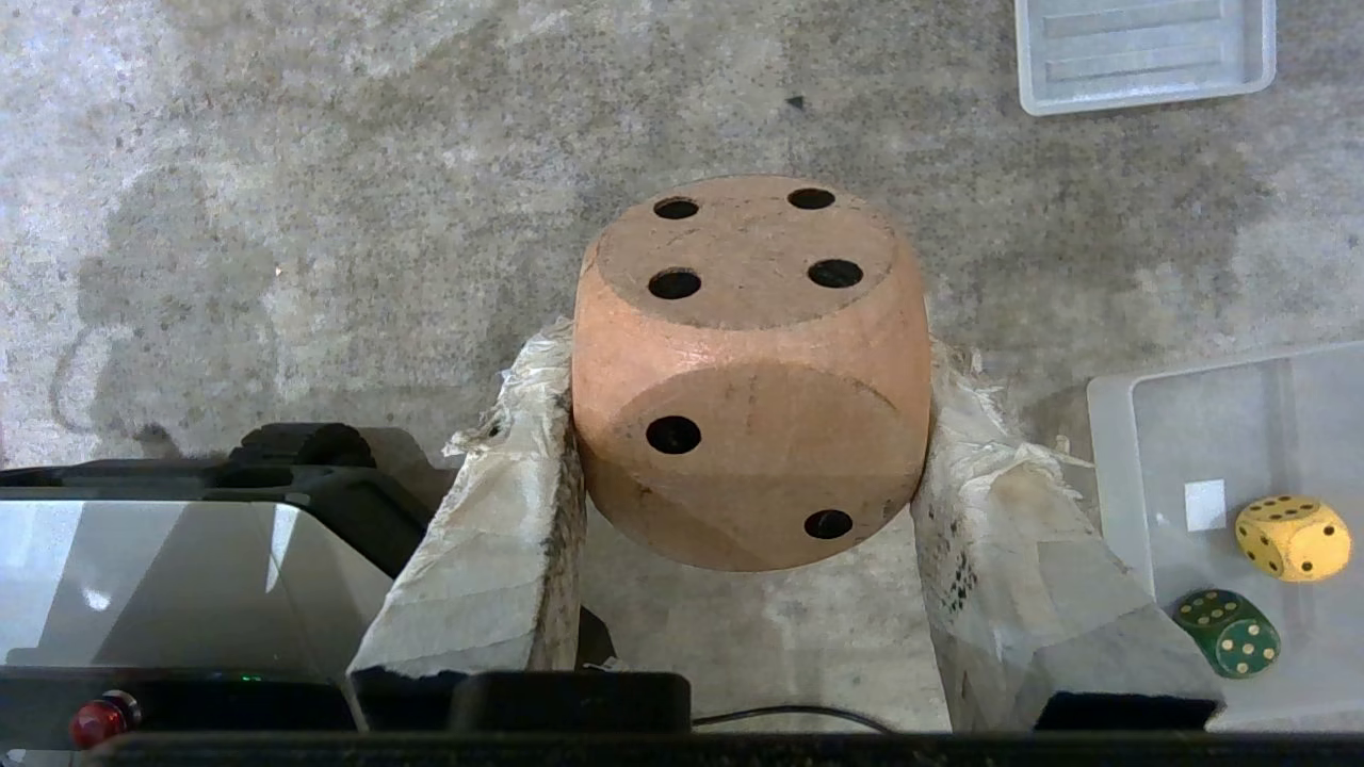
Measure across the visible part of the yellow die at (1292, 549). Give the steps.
Real size ≈ 6.7 cm
Edges: (1292, 495), (1292, 582)
Size in the image = 582 - 495 = 87 px
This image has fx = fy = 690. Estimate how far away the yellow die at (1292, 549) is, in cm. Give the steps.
Distance from the camera = focal length * real size / size in the image = 690 * 6.7 / 87 = 53.1 cm
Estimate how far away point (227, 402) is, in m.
0.61
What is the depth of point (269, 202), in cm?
58.7
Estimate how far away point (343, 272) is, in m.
0.59
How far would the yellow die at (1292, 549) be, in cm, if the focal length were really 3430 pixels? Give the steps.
Distance from the camera = focal length * real size / size in the image = 3430 * 6.7 / 87 = 264.1 cm
